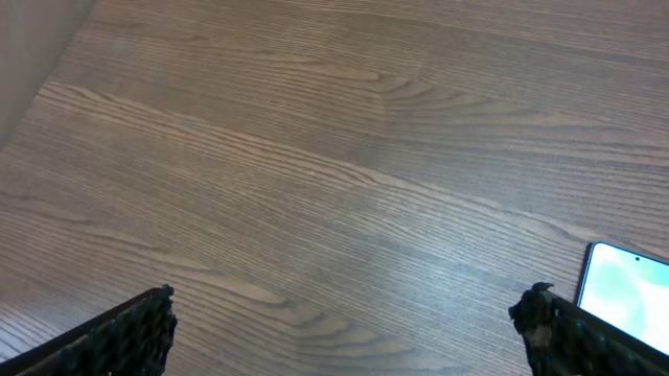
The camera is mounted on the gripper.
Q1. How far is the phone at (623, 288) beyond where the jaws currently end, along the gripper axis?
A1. 16.8 cm.

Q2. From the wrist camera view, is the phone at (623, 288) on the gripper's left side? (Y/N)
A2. N.

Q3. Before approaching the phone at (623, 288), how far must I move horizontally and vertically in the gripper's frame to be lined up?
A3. Right: 26.6 cm and down: 14.7 cm.

